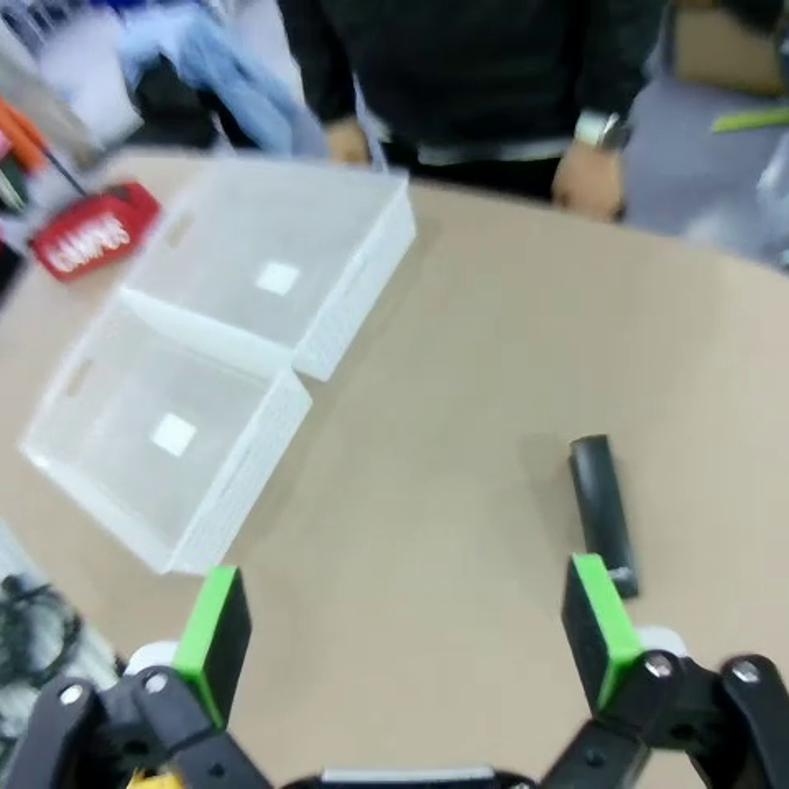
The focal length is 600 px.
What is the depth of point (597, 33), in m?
0.509
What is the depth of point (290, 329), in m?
0.614
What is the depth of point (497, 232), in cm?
58.5
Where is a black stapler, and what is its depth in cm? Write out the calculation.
Pixel: (604, 500)
Opposite edges: (580, 524), (624, 514)
Span in the image = √((624 − 580)² + (524 − 514)²) = 45 px
True span ≈ 3.1 cm
Distance = focal length × true span / span in the image = 600 × 3.1 / 45 = 41.3 cm
